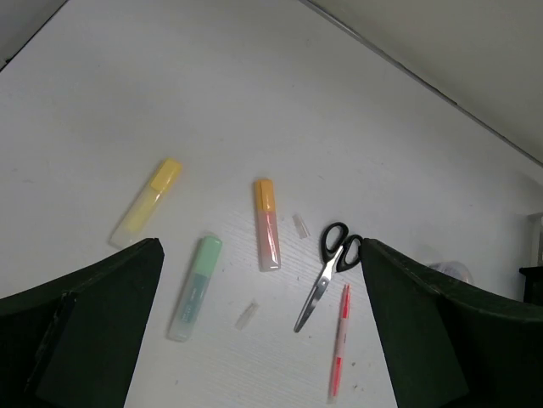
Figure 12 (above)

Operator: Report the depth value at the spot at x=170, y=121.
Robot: roughly 0.420 meters
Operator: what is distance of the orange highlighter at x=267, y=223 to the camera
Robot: roughly 0.420 meters
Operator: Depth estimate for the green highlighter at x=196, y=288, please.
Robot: roughly 0.371 meters
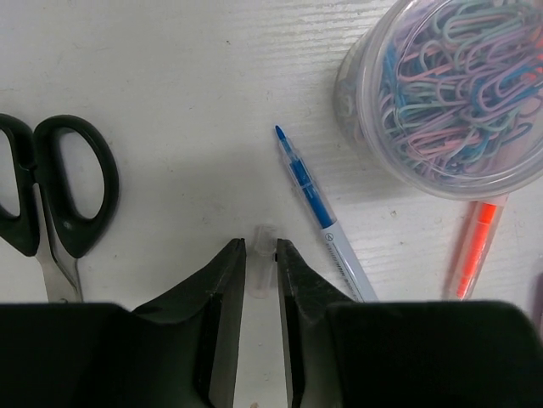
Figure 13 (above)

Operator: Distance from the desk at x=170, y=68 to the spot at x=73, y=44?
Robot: roughly 0.038 meters
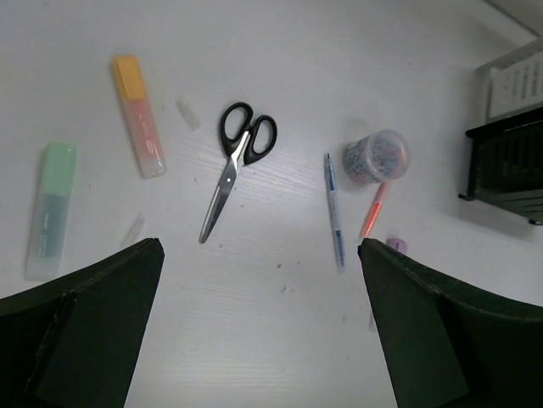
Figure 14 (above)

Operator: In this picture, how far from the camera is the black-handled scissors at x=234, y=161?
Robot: roughly 0.357 meters
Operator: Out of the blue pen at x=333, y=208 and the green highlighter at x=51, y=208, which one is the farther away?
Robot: the blue pen
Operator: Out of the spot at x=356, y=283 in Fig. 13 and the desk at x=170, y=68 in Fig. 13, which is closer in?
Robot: the desk at x=170, y=68 in Fig. 13
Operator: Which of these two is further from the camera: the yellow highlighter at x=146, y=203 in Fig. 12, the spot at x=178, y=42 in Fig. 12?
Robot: the spot at x=178, y=42 in Fig. 12
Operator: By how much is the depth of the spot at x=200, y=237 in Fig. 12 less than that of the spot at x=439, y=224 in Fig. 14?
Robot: 0.072 meters
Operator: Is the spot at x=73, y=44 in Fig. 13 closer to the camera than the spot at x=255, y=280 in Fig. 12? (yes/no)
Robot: yes
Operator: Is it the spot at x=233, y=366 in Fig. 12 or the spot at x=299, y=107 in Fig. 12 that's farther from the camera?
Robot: the spot at x=299, y=107 in Fig. 12
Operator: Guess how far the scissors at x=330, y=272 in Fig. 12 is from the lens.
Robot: roughly 0.441 meters
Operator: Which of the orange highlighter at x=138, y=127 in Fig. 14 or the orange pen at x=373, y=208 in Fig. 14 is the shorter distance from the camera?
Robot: the orange highlighter
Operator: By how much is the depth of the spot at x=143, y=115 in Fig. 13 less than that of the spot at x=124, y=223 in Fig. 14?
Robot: 0.180 meters
